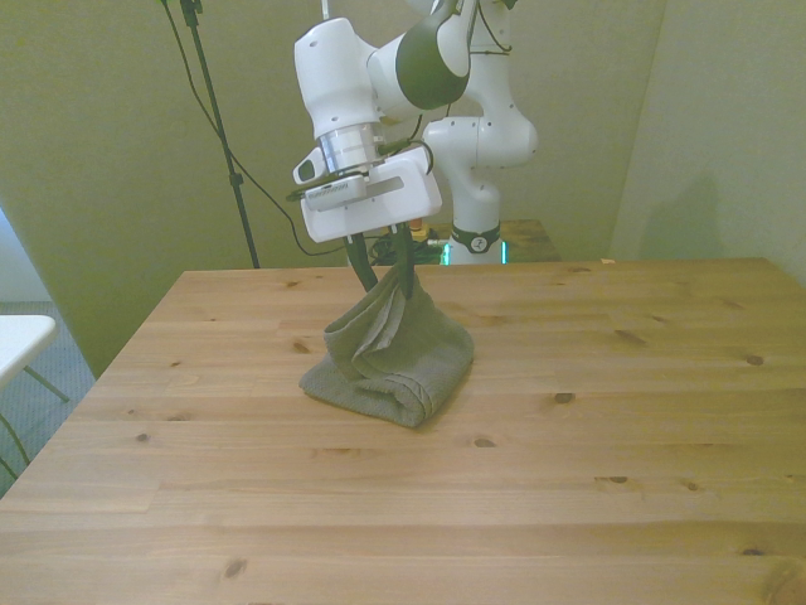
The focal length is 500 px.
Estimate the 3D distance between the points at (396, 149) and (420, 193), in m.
0.065
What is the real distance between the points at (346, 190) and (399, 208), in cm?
8.3
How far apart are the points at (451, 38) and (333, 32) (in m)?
0.138
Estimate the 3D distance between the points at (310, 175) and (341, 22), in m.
0.182
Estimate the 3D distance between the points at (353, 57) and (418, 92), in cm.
8.7
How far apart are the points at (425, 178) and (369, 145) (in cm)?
8.0
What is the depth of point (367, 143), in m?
0.603
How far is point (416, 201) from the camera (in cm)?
59.3
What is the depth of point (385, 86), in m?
0.619
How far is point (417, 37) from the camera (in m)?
0.573
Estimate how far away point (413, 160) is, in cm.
59.0
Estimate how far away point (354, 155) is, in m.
0.600
